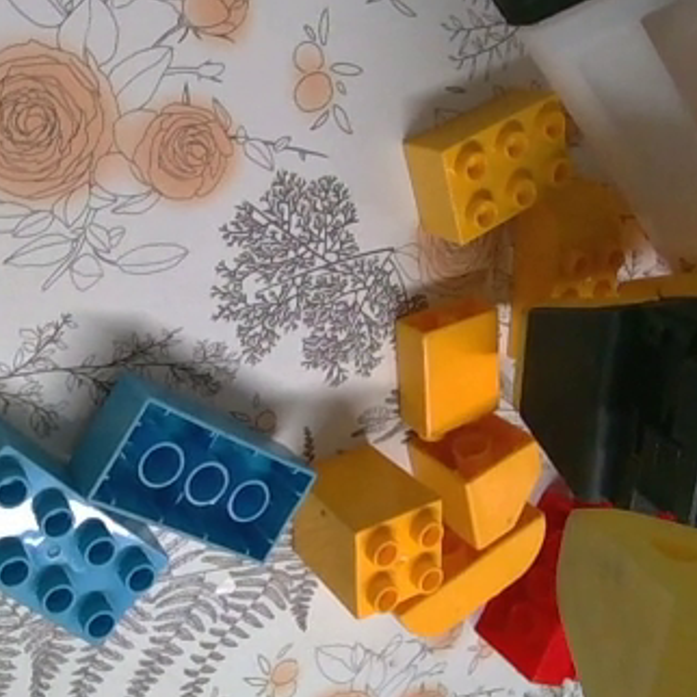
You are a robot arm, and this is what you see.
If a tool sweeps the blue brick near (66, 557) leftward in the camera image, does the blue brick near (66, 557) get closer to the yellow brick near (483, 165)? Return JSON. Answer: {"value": "no"}
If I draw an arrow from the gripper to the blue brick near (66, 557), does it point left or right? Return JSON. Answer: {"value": "left"}
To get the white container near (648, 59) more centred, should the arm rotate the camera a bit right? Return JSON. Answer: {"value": "yes"}
